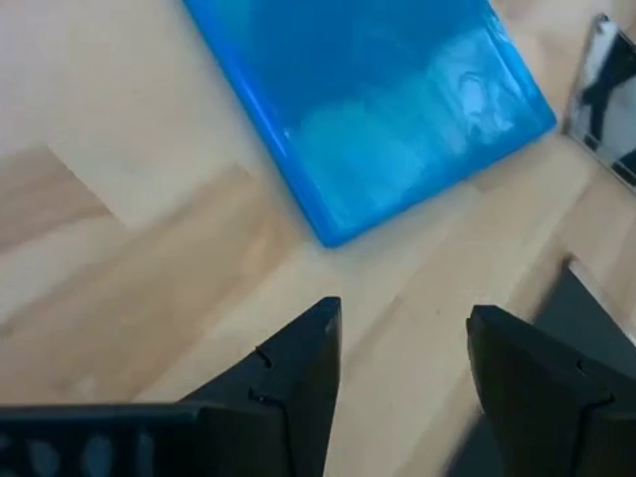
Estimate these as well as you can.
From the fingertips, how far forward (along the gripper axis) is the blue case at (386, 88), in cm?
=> 14.1 cm
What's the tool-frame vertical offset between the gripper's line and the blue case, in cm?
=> up by 5.5 cm
